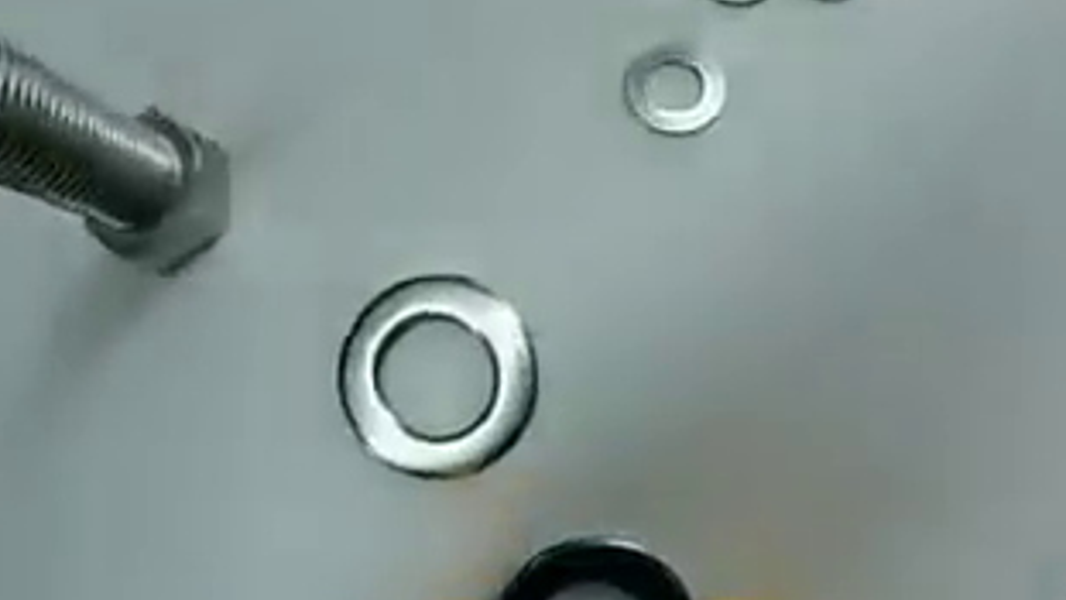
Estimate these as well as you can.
Would the metal washer at (457, 300) make it through a 2 inches-wide passage?
Options: No | Yes
Yes
Checking: how far is the metal washer at (457, 300) from my camera right now?
Options: 5.2 inches | 3.3 inches
5.2 inches
